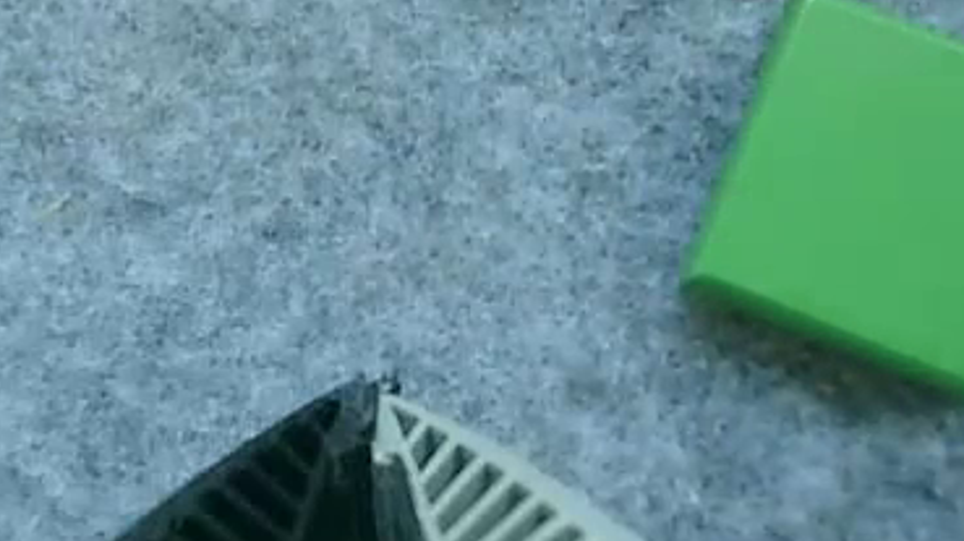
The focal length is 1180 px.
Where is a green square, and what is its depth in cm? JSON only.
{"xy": [899, 189], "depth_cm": 12.4}
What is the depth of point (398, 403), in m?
0.123
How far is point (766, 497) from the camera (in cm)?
13.2
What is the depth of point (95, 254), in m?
0.140
